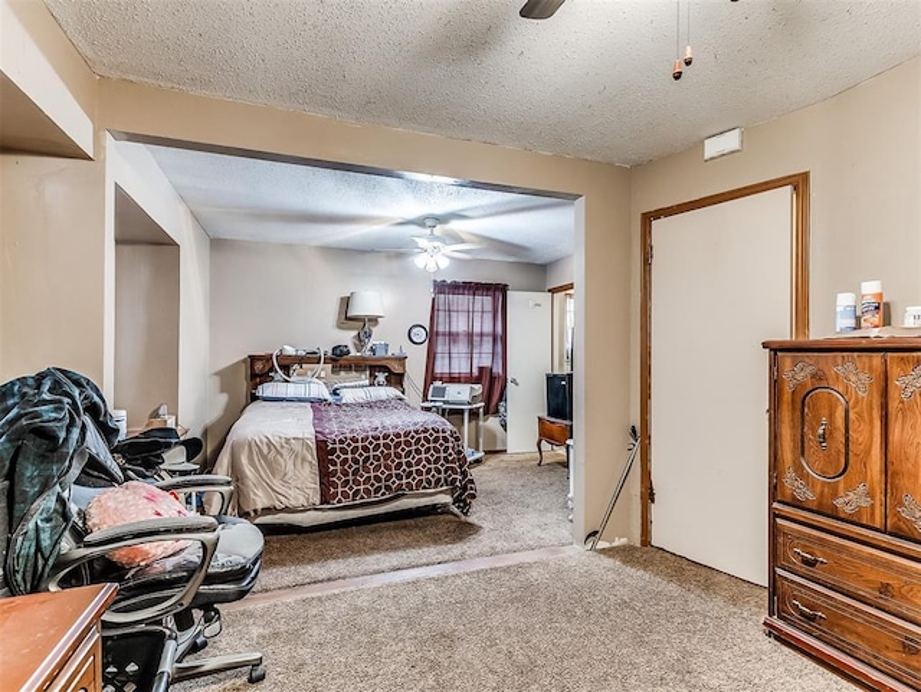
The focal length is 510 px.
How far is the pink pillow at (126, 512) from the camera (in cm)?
160.8
